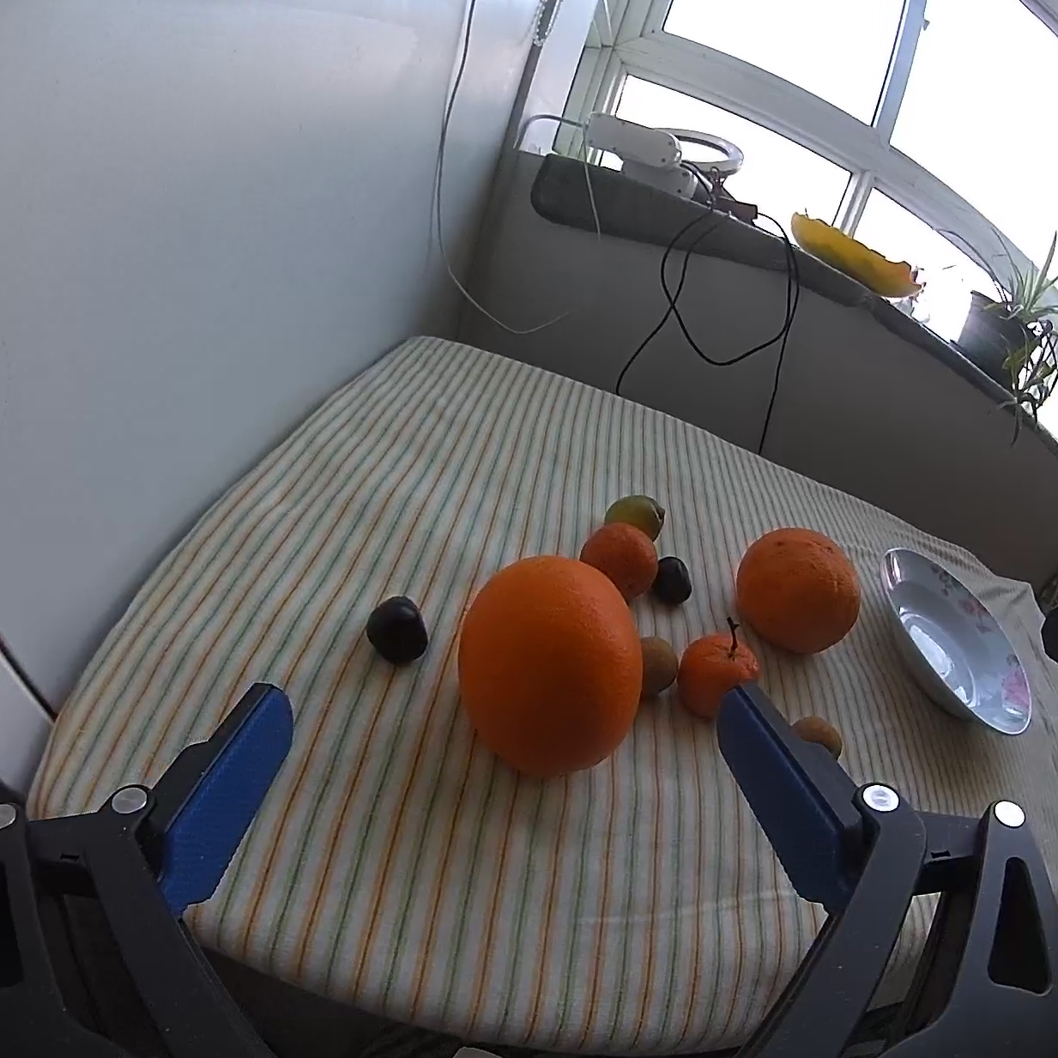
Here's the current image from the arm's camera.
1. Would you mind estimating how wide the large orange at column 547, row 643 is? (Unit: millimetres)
That'd be about 60 millimeters.
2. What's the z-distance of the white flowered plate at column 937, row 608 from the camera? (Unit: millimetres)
I'd say 318 millimeters.
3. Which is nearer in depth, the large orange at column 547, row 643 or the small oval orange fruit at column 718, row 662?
The large orange is closer.
